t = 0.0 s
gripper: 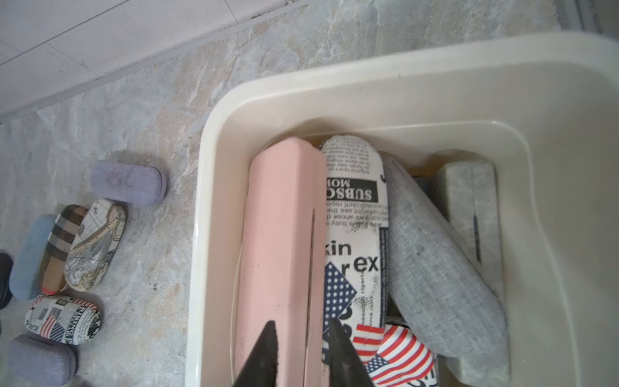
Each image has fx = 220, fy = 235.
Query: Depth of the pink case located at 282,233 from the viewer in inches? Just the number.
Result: 5.4
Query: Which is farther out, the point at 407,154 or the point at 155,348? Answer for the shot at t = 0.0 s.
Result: point at 155,348
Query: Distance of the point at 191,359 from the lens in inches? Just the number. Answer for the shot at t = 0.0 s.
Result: 5.6
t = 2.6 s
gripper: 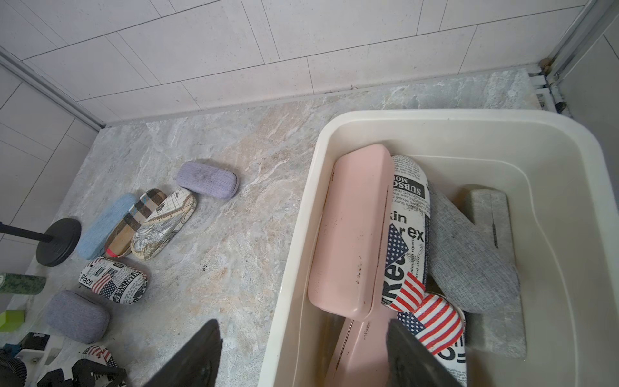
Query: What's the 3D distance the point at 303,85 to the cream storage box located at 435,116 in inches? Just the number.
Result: 14.7
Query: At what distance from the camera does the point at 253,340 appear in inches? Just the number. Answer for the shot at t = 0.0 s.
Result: 5.9
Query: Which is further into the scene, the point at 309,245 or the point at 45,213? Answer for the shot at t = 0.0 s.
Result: point at 45,213
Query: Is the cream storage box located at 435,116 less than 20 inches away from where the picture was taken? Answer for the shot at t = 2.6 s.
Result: Yes.
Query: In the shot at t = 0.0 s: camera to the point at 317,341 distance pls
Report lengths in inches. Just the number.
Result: 5.4
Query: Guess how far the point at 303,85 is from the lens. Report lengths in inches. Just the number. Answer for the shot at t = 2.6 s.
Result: 20.5
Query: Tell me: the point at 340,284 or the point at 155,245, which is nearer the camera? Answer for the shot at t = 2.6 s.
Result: point at 340,284
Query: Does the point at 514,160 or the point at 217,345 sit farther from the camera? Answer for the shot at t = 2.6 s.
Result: point at 514,160
